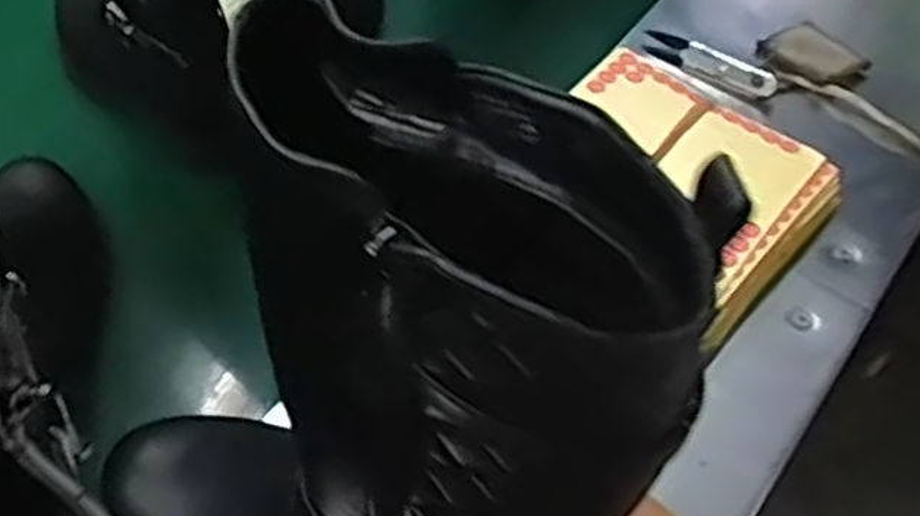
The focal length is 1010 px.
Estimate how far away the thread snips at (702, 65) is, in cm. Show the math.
Edges: (643, 33), (779, 91)
Actual size: about 11.0 cm
Size in pixels = sqrt((779 - 643)^2 + (91 - 33)^2) = 148 px
Depth = focal length * actual size / size in pixels = 1010 * 11.0 / 148 = 75.1 cm
